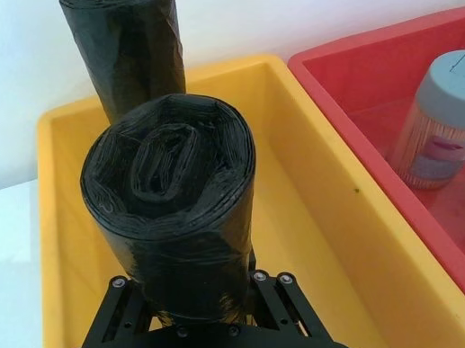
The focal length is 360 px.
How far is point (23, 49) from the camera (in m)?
0.231
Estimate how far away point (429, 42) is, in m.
0.260
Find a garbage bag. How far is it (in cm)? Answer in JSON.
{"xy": [124, 27], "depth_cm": 14.0}
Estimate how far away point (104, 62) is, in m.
0.154
